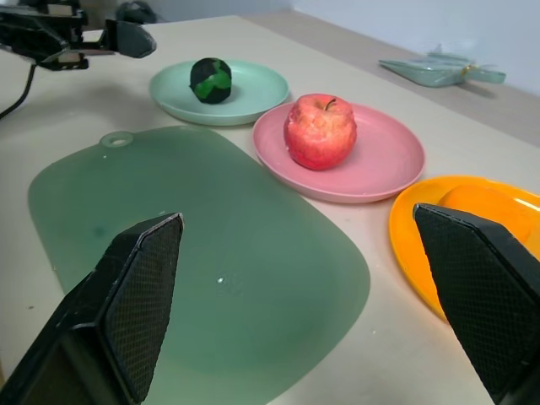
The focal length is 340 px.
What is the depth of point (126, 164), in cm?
35.3
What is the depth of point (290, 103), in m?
0.443
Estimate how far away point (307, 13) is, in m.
0.856
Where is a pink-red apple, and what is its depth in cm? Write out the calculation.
Position in the image: (319, 122)
Endpoints: (320, 94), (320, 170)
Size in pixels = 170 − 94 = 76 px
Actual size ≈ 7.9 cm
Depth = focal length × actual size ÷ size in pixels = 340 × 7.9 ÷ 76 = 35.3 cm
